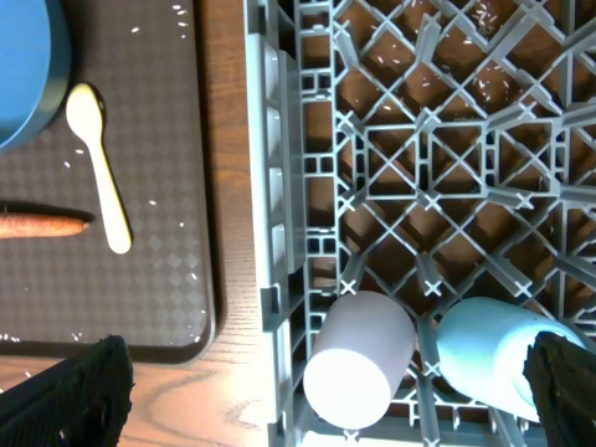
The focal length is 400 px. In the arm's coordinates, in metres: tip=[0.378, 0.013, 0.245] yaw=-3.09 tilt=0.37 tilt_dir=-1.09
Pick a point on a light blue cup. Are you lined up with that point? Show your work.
Light blue cup: pixel (489, 329)
Where the gripper would land: (371, 236)
Error right in the picture ≈ 0.079 m
Error up in the picture ≈ -0.046 m
Picture right, in the arm's axes = (cos(yaw), sin(yaw)) = (cos(-3.09), sin(-3.09)) = (-0.999, -0.052)
Picture up, in the arm's axes = (-sin(yaw), cos(yaw)) = (0.052, -0.999)
Move = error right · picture right + error up · picture up = 0.079 · (-0.999, -0.052) + (-0.046) · (0.052, -0.999) = (-0.081, 0.042) m
Goal = tip + move = (0.378, 0.013) + (-0.081, 0.042) = (0.297, 0.055) m
Distance to move = √((-0.081)² + 0.042²) = 0.091 m
Lined up (within 0.02 m)? 0.091 ≥ 0.02, so no
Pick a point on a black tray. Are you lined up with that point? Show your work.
Black tray: pixel (56, 292)
Where the gripper would land: (371, 236)
Error right in the picture ≈ -0.316 m
Error up in the picture ≈ -0.065 m
Picture right, in the arm's axes = (cos(yaw), sin(yaw)) = (cos(-3.09), sin(-3.09)) = (-0.999, -0.052)
Picture up, in the arm's axes = (-sin(yaw), cos(yaw)) = (0.052, -0.999)
Move = error right · picture right + error up · picture up = -0.316 · (-0.999, -0.052) + (-0.065) · (0.052, -0.999) = (0.312, 0.081) m
Goal = tip + move = (0.378, 0.013) + (0.312, 0.081) = (0.690, 0.094) m
Distance to move = √(0.312² + 0.081²) = 0.322 m
Lined up (within 0.02 m)? 0.322 ≥ 0.02, so no
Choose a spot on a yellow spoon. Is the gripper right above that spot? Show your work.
Yellow spoon: pixel (83, 113)
Where the gripper would land: (371, 236)
Error right in the picture ≈ -0.263 m
Error up in the picture ≈ 0.109 m
Picture right, in the arm's axes = (cos(yaw), sin(yaw)) = (cos(-3.09), sin(-3.09)) = (-0.999, -0.052)
Picture up, in the arm's axes = (-sin(yaw), cos(yaw)) = (0.052, -0.999)
Move = error right · picture right + error up · picture up = -0.263 · (-0.999, -0.052) + 0.109 · (0.052, -0.999) = (0.268, -0.095) m
Goal = tip + move = (0.378, 0.013) + (0.268, -0.095) = (0.646, -0.082) m
Distance to move = √(0.268² + (-0.095)²) = 0.284 m
Lined up (within 0.02 m)? 0.284 ≥ 0.02, so no
